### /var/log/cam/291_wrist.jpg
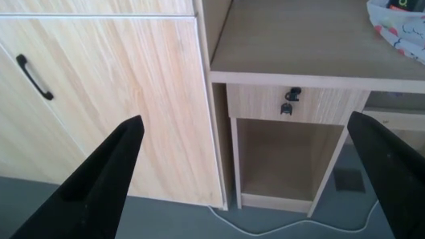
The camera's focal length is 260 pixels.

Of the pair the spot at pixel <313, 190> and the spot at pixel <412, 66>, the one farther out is the spot at pixel <313, 190>.
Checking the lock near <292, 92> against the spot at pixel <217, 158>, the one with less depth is the lock near <292, 92>.
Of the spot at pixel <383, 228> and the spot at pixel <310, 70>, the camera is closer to the spot at pixel <310, 70>.
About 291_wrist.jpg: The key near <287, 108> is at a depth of 528 millimetres.
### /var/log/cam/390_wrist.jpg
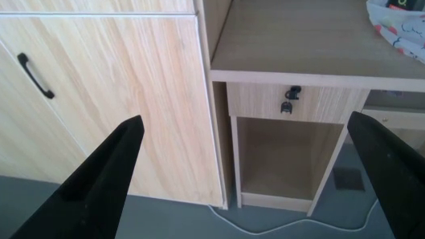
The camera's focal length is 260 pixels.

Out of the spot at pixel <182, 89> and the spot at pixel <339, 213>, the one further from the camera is the spot at pixel <339, 213>.
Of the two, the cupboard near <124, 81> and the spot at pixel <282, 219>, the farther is the spot at pixel <282, 219>.
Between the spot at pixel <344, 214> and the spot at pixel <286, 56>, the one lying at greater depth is the spot at pixel <344, 214>.
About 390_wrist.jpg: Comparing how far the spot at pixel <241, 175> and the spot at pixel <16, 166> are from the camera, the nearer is the spot at pixel <241, 175>.
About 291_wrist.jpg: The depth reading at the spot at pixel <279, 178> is 933 millimetres.
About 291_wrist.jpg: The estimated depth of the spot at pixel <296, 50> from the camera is 531 millimetres.
